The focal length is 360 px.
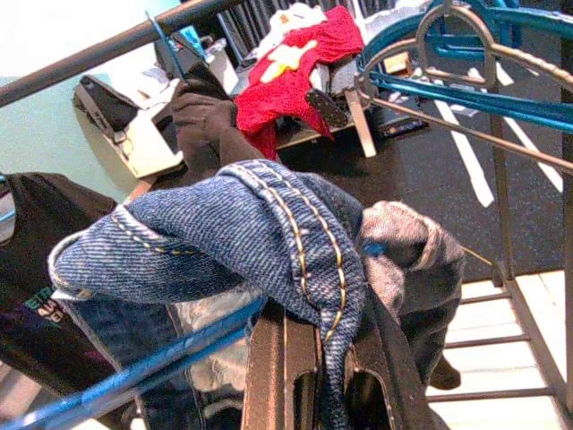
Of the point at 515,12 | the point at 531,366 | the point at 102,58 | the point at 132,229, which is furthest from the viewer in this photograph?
the point at 531,366

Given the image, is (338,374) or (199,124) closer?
(338,374)

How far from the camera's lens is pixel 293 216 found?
0.074m

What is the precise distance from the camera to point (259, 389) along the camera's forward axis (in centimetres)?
6.2

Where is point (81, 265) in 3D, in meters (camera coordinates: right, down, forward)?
(-0.055, 0.015, 0.098)

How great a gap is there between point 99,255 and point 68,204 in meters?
0.592

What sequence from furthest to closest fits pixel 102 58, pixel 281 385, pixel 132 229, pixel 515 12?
pixel 102 58 → pixel 515 12 → pixel 132 229 → pixel 281 385

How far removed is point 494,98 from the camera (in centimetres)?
28.8

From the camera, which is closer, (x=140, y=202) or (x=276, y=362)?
(x=276, y=362)

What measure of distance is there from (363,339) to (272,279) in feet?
0.070

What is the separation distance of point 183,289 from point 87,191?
627 millimetres

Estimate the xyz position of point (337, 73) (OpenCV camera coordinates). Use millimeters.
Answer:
(194, -516, 1356)

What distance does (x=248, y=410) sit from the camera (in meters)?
0.061

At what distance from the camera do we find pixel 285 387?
0.062 meters

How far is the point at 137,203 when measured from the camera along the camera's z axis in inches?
3.67

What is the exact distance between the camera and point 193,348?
133 mm

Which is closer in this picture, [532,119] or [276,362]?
[276,362]

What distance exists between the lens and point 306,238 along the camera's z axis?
0.237ft

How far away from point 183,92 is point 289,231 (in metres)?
0.307

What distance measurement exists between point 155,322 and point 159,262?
0.076 meters

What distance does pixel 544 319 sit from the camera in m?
0.830

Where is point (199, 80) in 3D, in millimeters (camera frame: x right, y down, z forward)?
(-83, -127, 350)

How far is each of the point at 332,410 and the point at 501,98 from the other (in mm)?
298
